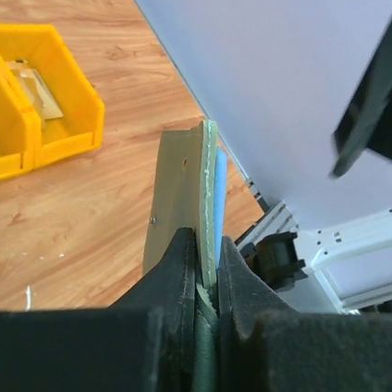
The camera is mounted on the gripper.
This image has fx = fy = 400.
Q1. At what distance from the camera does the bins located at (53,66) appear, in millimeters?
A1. Looks like 581 mm.

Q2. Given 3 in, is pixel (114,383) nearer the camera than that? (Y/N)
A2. Y.

